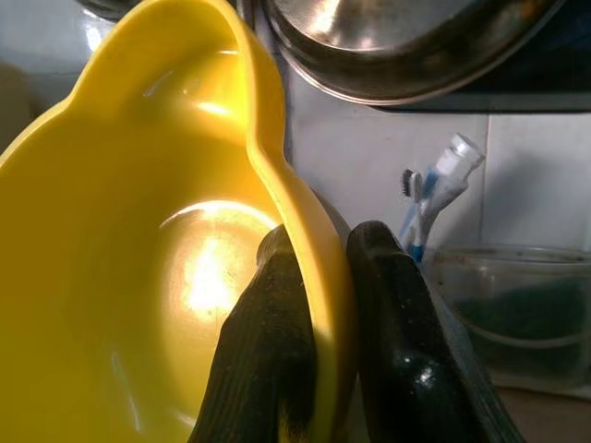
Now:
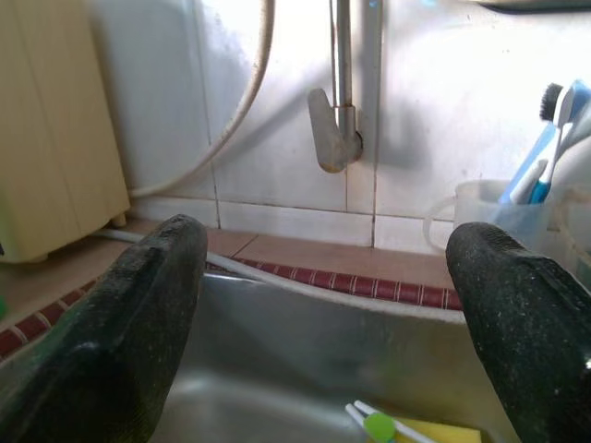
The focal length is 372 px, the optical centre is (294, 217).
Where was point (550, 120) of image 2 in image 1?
[410, 196]
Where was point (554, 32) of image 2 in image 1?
[420, 126]
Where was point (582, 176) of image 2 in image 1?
[456, 239]
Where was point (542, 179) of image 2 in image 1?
[415, 243]
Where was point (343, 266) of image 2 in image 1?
hidden
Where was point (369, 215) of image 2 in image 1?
hidden
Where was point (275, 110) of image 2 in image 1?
hidden
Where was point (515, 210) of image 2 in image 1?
hidden
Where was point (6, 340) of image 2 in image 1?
out of view
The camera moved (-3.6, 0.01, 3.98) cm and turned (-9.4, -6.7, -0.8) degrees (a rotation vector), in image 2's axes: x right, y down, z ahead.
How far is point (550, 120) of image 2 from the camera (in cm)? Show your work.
Match in image 1: (410, 196)
Lens distortion: small
With the camera's turn undone = (410, 196) rotated by (9.4, 6.7, 0.8) degrees = (464, 133)
Parallax in x = 464 - 550 = -86 px
Pixels from centre = 464 - 294 = 170 px
Depth = (focal length * move right - pixels from centre * move ahead) / parallax = (372 * (-3.6) - 170 * 3.98) / (-86) = (-1339.2 - 676.6) / (-86) = -2015.8 / (-86) = 23.4 cm
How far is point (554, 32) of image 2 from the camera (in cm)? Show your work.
Match in image 1: (420, 126)
Lens distortion: small
With the camera's turn undone = (420, 126) rotated by (9.4, 6.7, 0.8) degrees = (482, 54)
Parallax in x = 482 - 554 = -72 px
Pixels from centre = 482 - 294 = 188 px
Depth = (focal length * move right - pixels from centre * move ahead) / parallax = (372 * (-3.6) - 188 * 3.98) / (-72) = (-1339.2 - 748.24) / (-72) = -2087.44 / (-72) = 29.0 cm
